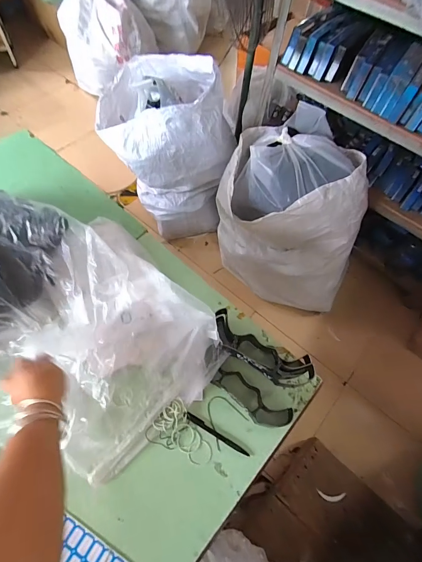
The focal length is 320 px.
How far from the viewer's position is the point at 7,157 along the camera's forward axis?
2.840ft

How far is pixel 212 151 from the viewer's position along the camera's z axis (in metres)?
1.338

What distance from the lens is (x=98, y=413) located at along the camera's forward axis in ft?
1.906

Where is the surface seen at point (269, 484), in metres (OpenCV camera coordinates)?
(0.212, 0.740, 1.159)

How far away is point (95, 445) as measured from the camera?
21.74 inches

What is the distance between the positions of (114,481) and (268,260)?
1.035 metres

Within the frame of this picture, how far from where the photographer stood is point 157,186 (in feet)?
4.672

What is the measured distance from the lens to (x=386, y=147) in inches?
47.88

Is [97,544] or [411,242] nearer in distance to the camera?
[97,544]

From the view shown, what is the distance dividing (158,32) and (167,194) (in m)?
1.350

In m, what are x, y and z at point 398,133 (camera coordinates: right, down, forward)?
(0.593, -0.467, 1.009)

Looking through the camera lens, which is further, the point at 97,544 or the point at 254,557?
the point at 254,557

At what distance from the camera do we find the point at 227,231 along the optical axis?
4.576ft

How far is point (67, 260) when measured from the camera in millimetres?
646

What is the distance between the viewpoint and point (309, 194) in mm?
1115

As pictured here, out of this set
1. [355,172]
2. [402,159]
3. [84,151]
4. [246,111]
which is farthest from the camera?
[84,151]

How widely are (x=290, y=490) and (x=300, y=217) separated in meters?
0.953

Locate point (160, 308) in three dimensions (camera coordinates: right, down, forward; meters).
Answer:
(-0.106, 0.058, 0.672)

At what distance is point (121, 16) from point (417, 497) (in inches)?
99.23

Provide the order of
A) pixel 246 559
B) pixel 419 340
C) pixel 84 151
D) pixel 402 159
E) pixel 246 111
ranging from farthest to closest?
pixel 84 151
pixel 246 111
pixel 419 340
pixel 402 159
pixel 246 559

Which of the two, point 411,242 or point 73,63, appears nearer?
point 411,242

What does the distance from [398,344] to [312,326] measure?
346mm

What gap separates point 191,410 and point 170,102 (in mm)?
1106
